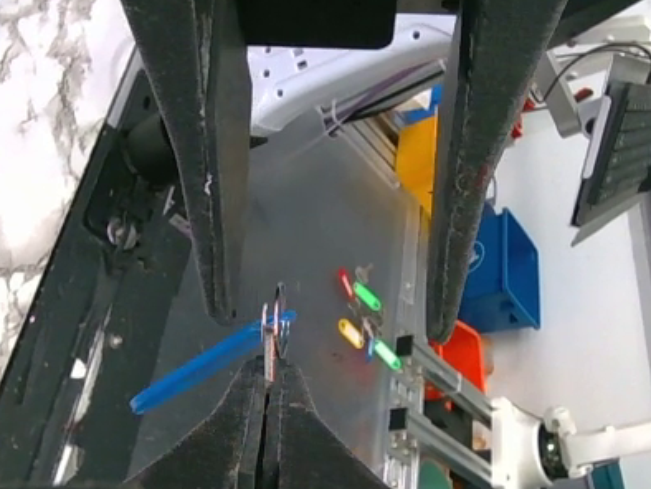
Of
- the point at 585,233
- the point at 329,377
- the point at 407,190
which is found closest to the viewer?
the point at 585,233

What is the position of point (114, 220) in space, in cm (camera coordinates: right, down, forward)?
(-18.8, -2.1, 57.4)

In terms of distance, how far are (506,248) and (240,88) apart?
7.687 feet

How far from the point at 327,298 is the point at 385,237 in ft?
0.657

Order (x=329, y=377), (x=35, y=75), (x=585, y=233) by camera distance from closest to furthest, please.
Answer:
(x=35, y=75)
(x=585, y=233)
(x=329, y=377)

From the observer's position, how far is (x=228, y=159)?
0.461 ft

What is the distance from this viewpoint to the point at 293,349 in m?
0.734

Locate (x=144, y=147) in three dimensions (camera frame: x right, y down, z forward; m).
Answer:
(-0.165, -0.087, 0.590)

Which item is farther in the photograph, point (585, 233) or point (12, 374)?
point (585, 233)

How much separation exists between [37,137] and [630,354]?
2165mm

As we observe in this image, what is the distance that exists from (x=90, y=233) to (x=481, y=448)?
2.515ft

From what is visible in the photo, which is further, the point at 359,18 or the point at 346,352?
the point at 346,352

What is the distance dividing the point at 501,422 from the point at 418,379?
201 millimetres

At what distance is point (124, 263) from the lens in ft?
1.886

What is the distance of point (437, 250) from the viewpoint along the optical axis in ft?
0.455

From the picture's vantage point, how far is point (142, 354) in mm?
565

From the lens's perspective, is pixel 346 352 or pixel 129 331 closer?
pixel 129 331

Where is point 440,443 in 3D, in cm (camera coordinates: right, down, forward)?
(16.1, 28.0, 89.7)

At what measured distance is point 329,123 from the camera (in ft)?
3.042

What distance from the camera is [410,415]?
865 millimetres

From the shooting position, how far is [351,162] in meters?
0.953

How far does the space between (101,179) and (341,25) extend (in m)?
0.459

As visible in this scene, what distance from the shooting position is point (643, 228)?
243.4 cm
